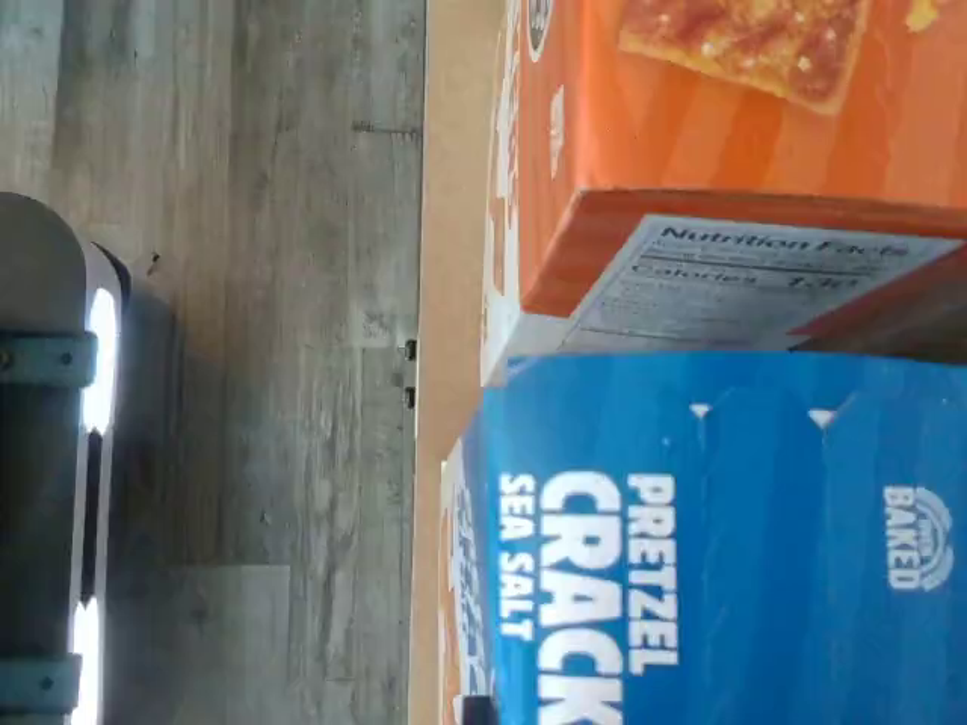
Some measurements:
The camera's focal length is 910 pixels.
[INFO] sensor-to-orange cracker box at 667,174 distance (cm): 12.7
